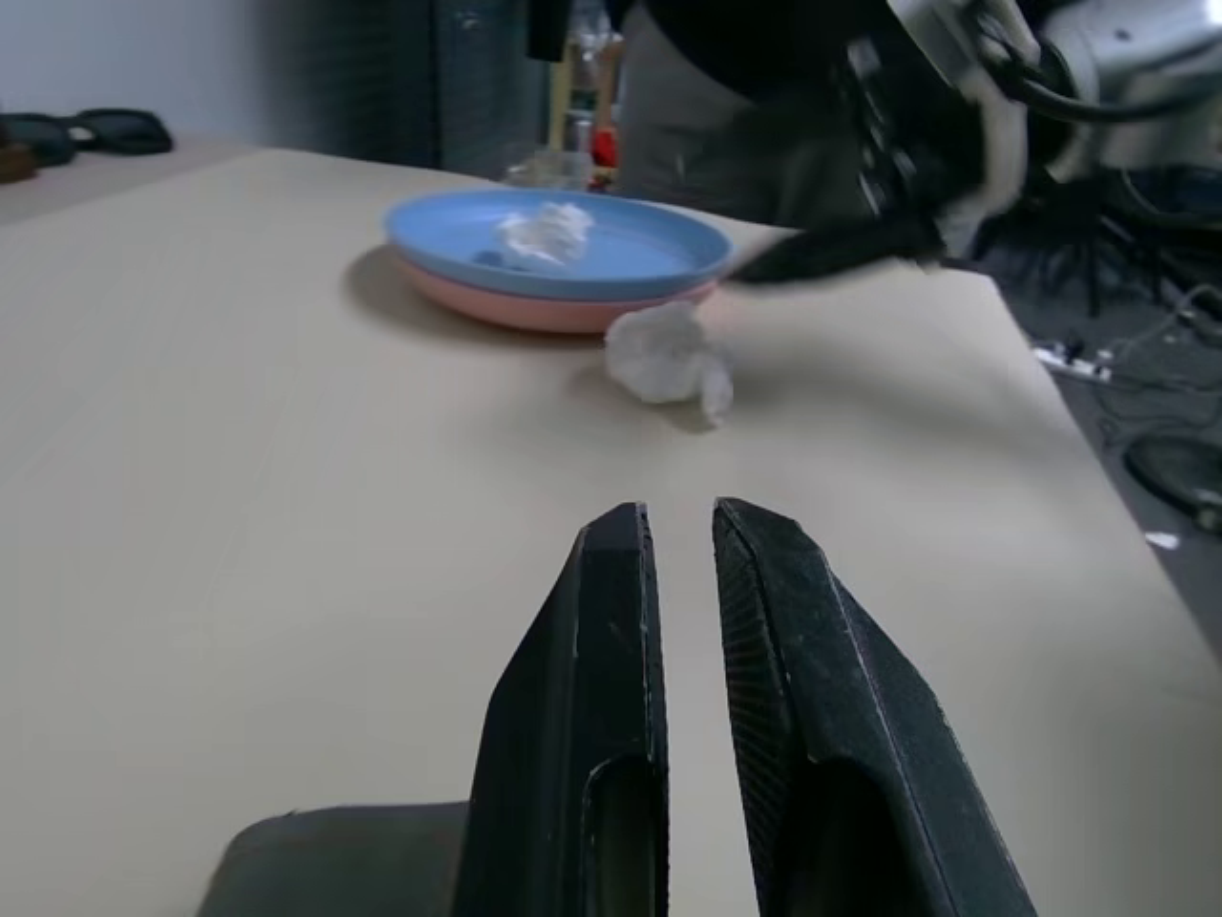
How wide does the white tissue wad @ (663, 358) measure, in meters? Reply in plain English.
The breadth of the white tissue wad @ (663, 358) is about 0.055 meters.

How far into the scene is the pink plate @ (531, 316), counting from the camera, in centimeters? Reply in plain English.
The pink plate @ (531, 316) sits 36.8 centimeters from the camera.

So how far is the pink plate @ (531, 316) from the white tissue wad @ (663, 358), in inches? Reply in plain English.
The distance separating the pink plate @ (531, 316) and the white tissue wad @ (663, 358) is roughly 3.2 inches.

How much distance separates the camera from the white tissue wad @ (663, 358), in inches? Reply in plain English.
Along the camera's viewing axis, the white tissue wad @ (663, 358) is 12.7 inches out.

